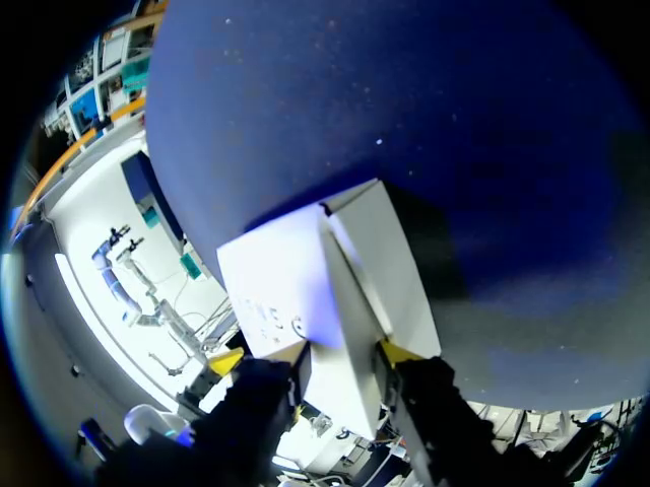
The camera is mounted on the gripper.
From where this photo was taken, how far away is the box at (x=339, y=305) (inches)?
~3.5 inches
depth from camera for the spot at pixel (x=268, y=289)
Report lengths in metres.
~0.130 metres
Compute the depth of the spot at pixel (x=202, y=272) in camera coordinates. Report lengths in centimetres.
~236.4 centimetres
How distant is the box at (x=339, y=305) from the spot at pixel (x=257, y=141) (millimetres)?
~124 millimetres
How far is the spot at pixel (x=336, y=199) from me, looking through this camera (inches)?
~3.2 inches
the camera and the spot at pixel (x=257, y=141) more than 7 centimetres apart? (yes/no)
Yes
